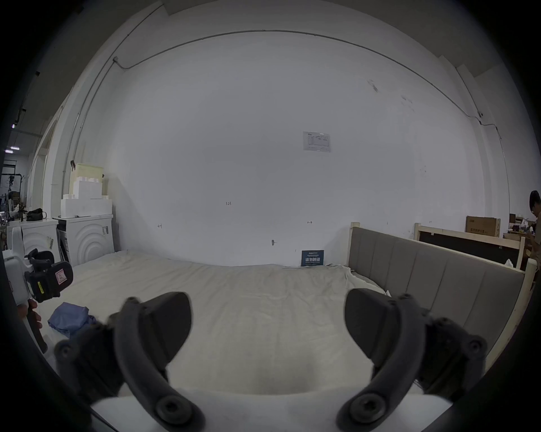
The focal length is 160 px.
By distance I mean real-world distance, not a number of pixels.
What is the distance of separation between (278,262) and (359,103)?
1626mm

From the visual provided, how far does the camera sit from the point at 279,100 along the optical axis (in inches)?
44.20

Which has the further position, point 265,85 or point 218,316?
point 265,85

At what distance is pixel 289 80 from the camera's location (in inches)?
43.58

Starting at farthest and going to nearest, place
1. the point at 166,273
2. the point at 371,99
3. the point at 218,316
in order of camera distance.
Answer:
1. the point at 371,99
2. the point at 166,273
3. the point at 218,316

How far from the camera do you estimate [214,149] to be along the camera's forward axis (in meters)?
1.15

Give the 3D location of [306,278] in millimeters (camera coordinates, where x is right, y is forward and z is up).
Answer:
(222, 923, -380)

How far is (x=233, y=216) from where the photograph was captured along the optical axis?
3.864ft

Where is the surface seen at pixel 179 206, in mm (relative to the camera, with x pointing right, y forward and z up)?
(-750, 1173, 79)

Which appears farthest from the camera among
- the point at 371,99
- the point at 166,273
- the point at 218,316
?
the point at 371,99

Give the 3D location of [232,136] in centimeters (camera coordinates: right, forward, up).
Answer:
(-30.6, 114.4, 63.7)

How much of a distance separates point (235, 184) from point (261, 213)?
11.31 inches

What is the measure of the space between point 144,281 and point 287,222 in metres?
1.03

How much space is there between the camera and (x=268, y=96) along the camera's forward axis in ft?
3.68

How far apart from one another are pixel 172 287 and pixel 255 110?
4.547 feet

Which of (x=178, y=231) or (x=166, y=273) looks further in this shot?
(x=178, y=231)

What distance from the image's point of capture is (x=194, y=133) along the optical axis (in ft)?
3.74

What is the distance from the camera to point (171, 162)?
1152 millimetres

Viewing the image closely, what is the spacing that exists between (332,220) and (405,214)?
0.81m

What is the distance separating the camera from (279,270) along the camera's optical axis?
1.06 m

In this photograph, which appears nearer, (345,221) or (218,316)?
(218,316)

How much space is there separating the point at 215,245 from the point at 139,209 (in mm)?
851

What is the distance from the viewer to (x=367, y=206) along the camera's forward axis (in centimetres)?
117.3
